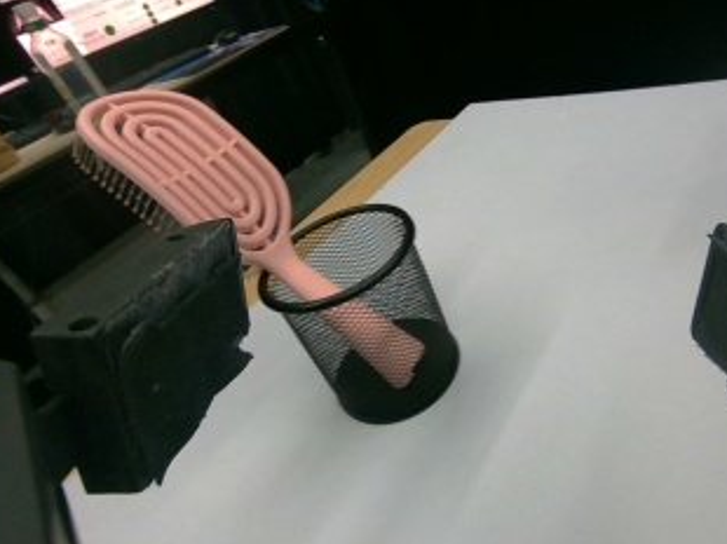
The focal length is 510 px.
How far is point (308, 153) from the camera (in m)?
2.56
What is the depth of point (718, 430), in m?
0.23
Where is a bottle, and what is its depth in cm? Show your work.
Location: (62, 64)
Edges: (37, 65), (72, 40)
Size in the image = sqrt((72 - 37)^2 + (65 - 40)^2) = 43 px
Physical size: about 8.7 cm
Depth = focal length * physical size / size in the image = 510 * 8.7 / 43 = 103.2 cm
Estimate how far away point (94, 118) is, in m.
0.26
